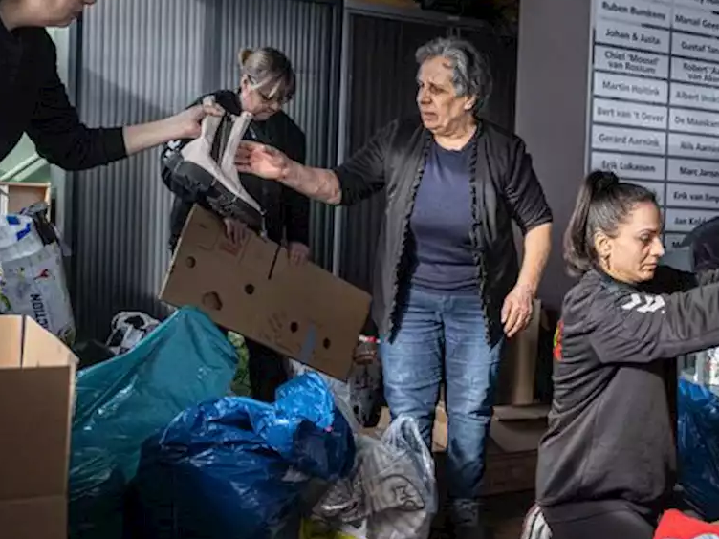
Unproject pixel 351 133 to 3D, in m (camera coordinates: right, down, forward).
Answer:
(-0.03, -0.57, 3.86)

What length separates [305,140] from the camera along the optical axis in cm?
326

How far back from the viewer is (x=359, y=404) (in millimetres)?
2967

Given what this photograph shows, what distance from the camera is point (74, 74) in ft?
11.3

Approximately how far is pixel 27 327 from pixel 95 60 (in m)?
2.53

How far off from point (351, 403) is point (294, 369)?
0.83ft

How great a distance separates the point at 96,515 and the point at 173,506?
16cm

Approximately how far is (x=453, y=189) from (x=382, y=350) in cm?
45

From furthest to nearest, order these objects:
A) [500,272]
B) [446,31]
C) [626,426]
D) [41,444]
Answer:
[446,31], [500,272], [626,426], [41,444]

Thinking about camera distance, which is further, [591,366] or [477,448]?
[477,448]

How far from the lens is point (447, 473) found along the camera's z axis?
7.90 feet

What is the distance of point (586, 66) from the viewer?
2.95m

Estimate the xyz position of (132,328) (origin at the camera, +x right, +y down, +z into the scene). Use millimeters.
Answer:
(-796, 206, 3313)

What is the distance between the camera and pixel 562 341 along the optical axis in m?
1.82

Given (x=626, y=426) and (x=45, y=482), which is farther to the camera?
(x=626, y=426)

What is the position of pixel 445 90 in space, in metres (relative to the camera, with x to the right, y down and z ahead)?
(0.21, -0.44, 2.25)

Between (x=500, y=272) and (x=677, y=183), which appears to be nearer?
(x=500, y=272)

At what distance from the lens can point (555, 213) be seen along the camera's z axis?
3120 millimetres

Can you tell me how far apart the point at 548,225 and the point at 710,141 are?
48.8 inches

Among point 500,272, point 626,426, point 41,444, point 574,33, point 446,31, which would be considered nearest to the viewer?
point 41,444

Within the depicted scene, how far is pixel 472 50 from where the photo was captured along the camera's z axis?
2.27 meters

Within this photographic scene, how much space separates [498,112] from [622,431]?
2.64 metres

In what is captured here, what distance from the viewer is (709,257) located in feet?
8.06
